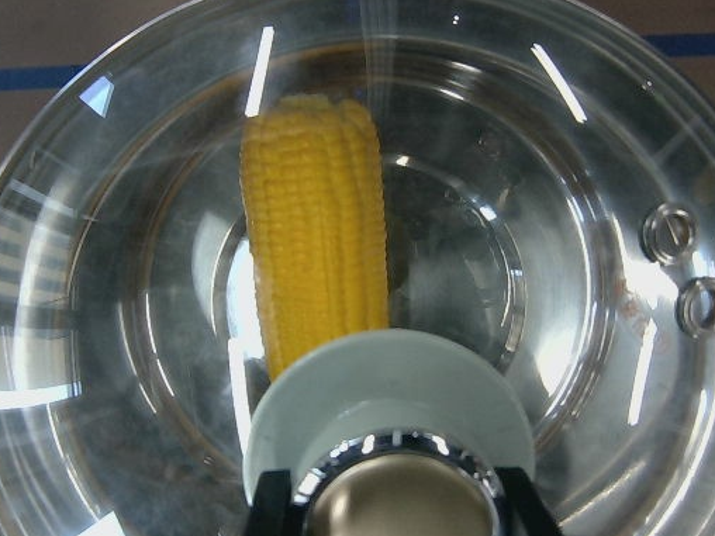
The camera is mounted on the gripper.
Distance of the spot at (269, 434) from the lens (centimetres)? 16.0 cm
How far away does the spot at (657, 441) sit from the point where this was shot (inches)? 8.9 in
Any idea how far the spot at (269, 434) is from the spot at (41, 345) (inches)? 3.3 in
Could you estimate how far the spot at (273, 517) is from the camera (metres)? 0.132 m
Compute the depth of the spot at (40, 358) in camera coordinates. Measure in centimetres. 19.6 cm
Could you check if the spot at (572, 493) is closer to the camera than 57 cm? yes
